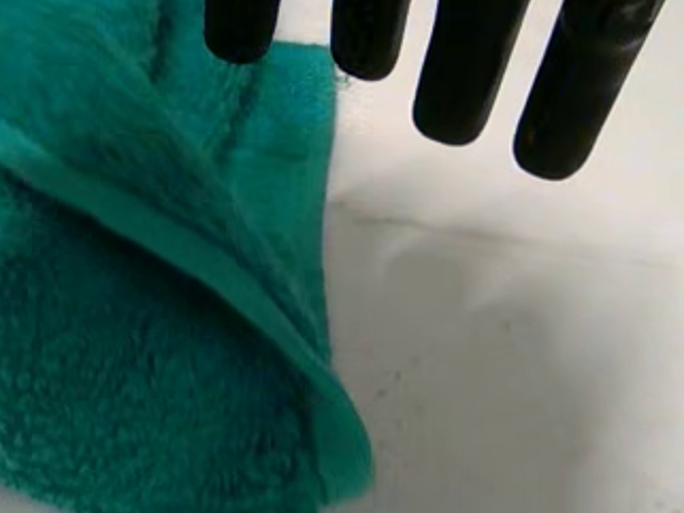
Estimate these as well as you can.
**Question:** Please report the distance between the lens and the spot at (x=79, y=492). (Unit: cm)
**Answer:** 12.5

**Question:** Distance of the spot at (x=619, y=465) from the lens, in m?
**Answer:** 0.162

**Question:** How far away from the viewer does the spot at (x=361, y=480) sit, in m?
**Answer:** 0.141

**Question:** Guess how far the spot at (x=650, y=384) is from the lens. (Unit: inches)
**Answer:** 7.2

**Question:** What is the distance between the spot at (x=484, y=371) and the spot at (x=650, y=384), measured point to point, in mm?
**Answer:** 36

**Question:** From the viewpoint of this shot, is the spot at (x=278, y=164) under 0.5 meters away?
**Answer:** yes

